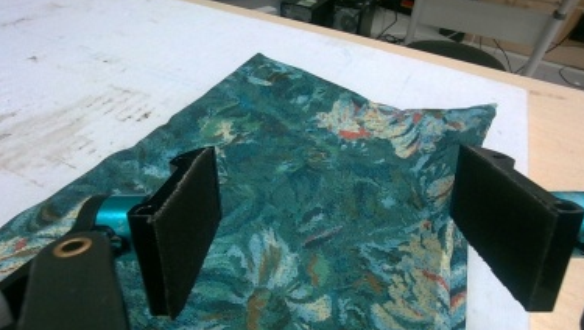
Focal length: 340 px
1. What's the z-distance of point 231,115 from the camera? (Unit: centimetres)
28 cm
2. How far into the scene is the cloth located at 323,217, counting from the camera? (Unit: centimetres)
21 cm
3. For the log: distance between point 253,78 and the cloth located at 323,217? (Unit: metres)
0.15 m
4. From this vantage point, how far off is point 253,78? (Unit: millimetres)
304 mm
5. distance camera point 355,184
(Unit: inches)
9 in
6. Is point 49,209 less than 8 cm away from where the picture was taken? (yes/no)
No
